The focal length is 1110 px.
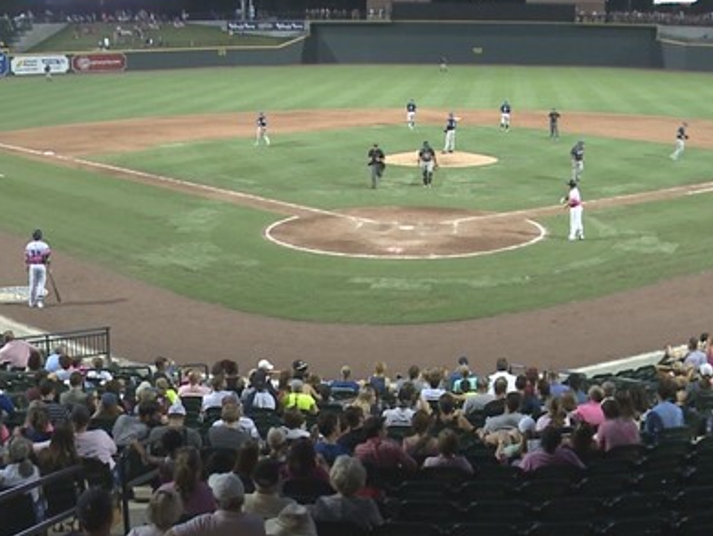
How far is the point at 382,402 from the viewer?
15.2 m

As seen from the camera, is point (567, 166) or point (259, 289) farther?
point (567, 166)

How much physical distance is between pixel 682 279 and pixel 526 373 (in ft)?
38.3

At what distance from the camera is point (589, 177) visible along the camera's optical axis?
1536 inches

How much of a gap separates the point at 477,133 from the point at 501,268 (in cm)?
2413

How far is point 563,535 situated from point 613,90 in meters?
63.8

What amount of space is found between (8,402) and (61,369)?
3.22m

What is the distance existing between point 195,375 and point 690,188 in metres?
24.9

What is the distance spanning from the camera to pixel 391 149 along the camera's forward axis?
4493cm

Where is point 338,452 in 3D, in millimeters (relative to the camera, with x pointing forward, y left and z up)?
(10912, 175, -1801)

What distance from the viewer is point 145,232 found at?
3149 cm

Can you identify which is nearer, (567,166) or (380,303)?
(380,303)

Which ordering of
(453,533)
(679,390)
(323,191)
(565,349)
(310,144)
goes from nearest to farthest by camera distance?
(453,533) < (679,390) < (565,349) < (323,191) < (310,144)

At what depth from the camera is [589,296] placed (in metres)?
24.6

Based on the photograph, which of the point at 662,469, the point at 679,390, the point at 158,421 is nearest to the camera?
the point at 662,469

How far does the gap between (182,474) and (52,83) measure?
70079 mm

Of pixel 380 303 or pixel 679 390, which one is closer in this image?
pixel 679 390

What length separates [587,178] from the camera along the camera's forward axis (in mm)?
38639

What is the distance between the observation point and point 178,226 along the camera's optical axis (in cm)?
3212

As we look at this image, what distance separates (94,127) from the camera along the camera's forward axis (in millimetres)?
53264

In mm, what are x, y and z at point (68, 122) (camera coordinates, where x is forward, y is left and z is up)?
(55358, 13872, 7056)

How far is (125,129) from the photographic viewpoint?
5240 cm

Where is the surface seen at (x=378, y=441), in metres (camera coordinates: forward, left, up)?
(10.53, -0.21, -1.64)
